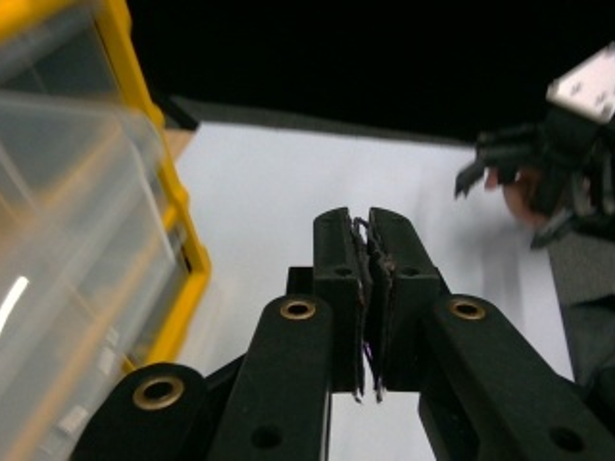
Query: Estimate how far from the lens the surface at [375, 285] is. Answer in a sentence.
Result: In this image, the depth of the surface at [375, 285] is roughly 3.3 in.
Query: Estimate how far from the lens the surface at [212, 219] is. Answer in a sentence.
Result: In this image, the depth of the surface at [212, 219] is roughly 20.7 in.
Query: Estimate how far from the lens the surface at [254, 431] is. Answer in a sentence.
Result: In this image, the depth of the surface at [254, 431] is roughly 1.9 in.
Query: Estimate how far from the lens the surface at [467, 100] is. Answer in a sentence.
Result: In this image, the depth of the surface at [467, 100] is roughly 54.6 in.
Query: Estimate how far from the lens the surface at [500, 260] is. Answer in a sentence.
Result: In this image, the depth of the surface at [500, 260] is roughly 18.4 in.
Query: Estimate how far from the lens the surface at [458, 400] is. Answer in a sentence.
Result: In this image, the depth of the surface at [458, 400] is roughly 2.5 in.
